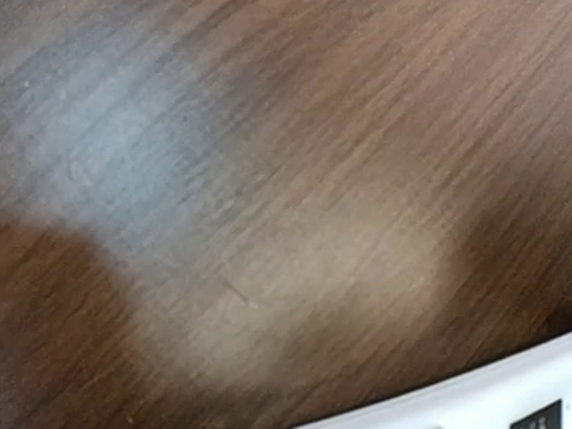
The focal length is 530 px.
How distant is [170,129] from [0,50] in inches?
1.34

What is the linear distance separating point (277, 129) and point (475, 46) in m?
0.06

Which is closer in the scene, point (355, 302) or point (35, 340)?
point (35, 340)

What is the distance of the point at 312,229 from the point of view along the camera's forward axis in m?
0.10

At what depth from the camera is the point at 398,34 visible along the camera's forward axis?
0.11 metres

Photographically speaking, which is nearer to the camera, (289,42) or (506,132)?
(289,42)

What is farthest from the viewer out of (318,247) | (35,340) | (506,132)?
(506,132)

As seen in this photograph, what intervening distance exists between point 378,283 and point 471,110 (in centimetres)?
4.7

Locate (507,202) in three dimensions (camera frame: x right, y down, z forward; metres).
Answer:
(0.054, -0.003, 0.123)

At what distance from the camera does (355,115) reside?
107 mm

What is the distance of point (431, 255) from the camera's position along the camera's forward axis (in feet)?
0.37

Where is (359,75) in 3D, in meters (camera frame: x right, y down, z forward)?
(0.015, -0.029, 0.108)

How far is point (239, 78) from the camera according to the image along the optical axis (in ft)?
0.32

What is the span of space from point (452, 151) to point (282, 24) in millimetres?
47

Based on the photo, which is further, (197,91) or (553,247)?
(553,247)

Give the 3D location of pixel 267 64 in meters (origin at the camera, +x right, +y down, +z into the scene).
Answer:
(-0.004, -0.029, 0.100)

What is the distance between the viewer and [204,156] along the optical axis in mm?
95

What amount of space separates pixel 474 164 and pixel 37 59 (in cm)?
9.5

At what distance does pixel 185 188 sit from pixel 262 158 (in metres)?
0.02

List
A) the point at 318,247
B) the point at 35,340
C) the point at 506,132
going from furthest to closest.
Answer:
the point at 506,132, the point at 318,247, the point at 35,340

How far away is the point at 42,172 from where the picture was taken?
0.08 meters

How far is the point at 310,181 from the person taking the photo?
10.3cm

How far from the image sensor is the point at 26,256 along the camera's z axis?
0.08 metres
